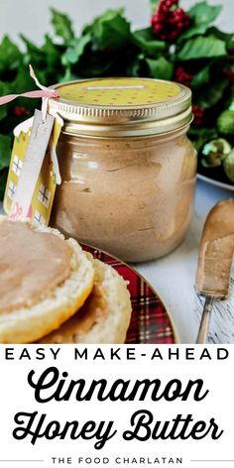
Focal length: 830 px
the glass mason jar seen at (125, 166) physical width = 6.7 cm
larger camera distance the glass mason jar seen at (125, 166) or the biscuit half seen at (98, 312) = The glass mason jar
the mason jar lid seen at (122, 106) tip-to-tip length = 7.1 cm
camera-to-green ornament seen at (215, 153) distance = 50.7 cm
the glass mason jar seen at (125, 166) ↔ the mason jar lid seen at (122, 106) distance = 2.9 cm
